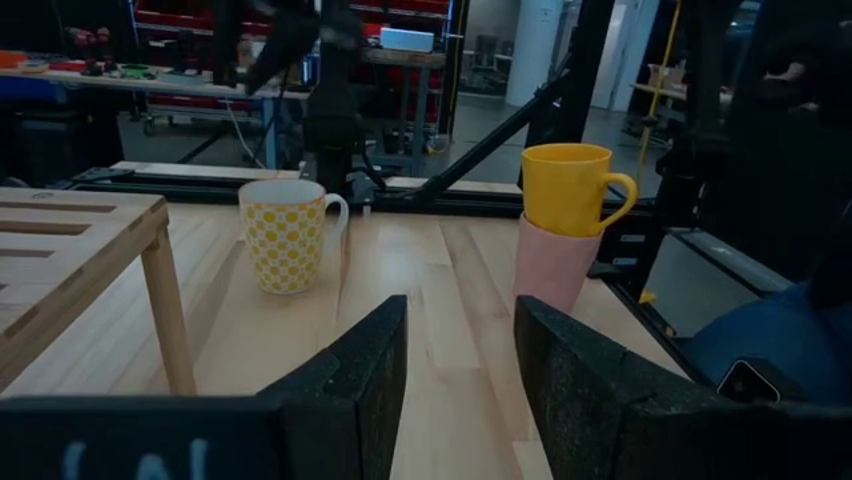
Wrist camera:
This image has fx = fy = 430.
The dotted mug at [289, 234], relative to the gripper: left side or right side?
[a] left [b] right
[a] left
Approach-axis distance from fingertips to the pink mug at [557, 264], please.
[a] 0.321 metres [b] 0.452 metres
[a] 0.321 metres
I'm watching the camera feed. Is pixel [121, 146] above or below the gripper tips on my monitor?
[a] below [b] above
[b] above
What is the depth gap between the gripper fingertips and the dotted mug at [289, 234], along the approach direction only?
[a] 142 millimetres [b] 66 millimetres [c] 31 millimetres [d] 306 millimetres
[d] 306 millimetres
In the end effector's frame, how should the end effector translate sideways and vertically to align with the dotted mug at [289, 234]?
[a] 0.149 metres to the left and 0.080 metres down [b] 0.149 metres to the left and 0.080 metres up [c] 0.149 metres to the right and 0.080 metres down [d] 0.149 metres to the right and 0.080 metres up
[a] 0.149 metres to the left and 0.080 metres down
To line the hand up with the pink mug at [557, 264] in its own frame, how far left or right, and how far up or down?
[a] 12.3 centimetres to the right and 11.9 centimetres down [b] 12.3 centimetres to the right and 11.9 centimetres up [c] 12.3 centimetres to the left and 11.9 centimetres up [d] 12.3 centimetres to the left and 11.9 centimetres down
[a] 12.3 centimetres to the right and 11.9 centimetres down
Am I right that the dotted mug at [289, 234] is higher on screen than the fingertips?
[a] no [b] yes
[b] yes
